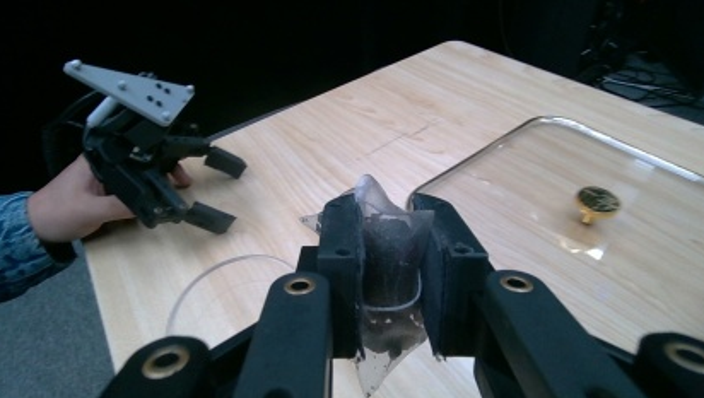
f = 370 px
In this picture, how far from the camera is pixel 545,245? Answer in a sentence. It's roughly 0.312 m from the lens.
I need to know: is pixel 648,46 over 3.9 m from the camera? (Y/N) N.
In terms of distance from the camera, by what margin does pixel 245,99 exceed pixel 197,152? Answer in a sentence. It's 0.866 m farther away.
I need the actual distance from pixel 245,99 to pixel 409,166, not the on-screen one. Tell me briefly. Roughly 0.985 m in a straight line.
Camera distance of pixel 409,166? Tell me briefly. Close to 0.400 m.
Now determine: pixel 581,52 or pixel 516,200, which is farther from the camera? Answer in a sentence. I think pixel 581,52.
